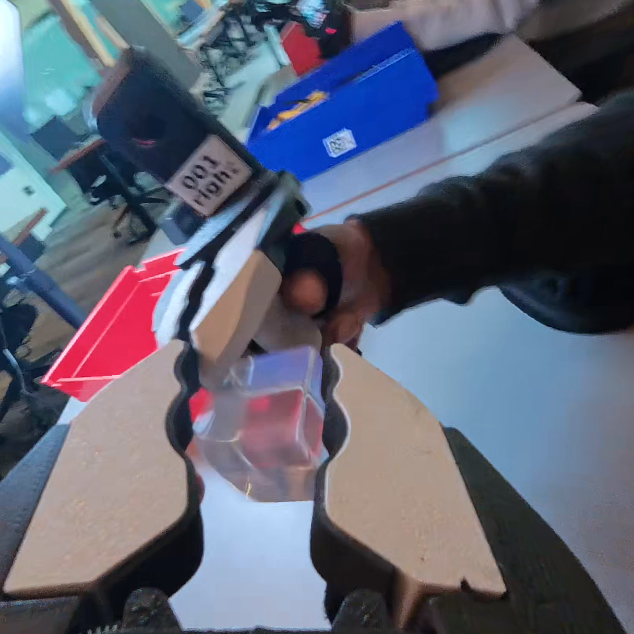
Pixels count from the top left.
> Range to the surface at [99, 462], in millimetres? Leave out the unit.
74
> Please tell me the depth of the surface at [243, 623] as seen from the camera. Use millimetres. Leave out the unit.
267
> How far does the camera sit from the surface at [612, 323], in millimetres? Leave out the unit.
330
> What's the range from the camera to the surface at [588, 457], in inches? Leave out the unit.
10.9
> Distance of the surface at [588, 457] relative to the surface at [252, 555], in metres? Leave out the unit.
0.240
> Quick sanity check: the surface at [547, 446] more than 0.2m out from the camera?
Yes
